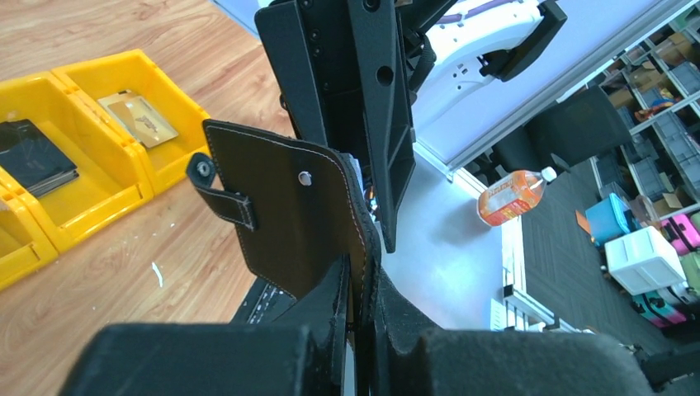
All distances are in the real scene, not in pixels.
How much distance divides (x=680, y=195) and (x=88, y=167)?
480.6cm

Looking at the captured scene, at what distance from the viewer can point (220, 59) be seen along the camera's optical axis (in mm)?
659

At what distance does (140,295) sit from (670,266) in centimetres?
376.5

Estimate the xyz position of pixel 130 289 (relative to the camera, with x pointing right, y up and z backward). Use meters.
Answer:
(-0.267, -0.104, -0.415)

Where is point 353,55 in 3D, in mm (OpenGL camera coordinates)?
(-1, 65, -157)

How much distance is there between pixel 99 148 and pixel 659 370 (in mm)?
1060

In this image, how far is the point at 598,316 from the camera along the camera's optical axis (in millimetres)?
2783

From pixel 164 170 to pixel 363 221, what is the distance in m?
0.438

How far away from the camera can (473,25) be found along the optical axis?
1.222 ft

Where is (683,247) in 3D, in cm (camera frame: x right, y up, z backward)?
(304.7, -43.1, -328.3)

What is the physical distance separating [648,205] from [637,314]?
1122mm

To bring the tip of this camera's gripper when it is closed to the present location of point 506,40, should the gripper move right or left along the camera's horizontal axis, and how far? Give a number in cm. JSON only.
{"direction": "right", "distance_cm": 18.0}

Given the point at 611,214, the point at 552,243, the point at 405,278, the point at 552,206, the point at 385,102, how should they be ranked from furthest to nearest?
1. the point at 611,214
2. the point at 552,206
3. the point at 552,243
4. the point at 405,278
5. the point at 385,102

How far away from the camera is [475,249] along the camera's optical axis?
33.30 inches

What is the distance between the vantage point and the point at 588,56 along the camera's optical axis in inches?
26.91

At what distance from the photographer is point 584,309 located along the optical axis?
2.706 meters

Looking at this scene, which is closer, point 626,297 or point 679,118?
point 626,297

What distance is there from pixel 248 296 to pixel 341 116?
1.285 feet

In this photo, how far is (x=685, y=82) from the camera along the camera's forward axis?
13.456 feet

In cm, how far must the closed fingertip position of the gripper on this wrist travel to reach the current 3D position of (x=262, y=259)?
6.1

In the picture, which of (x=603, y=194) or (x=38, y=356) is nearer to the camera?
(x=38, y=356)

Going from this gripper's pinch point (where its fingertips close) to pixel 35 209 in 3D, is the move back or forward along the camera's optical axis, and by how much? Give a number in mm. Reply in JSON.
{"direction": "forward", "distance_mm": 199}

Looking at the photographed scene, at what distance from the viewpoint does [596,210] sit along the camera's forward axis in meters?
3.625

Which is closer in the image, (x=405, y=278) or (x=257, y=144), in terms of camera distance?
(x=257, y=144)

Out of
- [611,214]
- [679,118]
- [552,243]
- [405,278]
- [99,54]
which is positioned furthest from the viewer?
[679,118]

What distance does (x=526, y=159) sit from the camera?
86.44 inches

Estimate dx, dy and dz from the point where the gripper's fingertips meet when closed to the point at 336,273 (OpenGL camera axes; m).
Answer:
(-0.005, -0.003, 0.043)
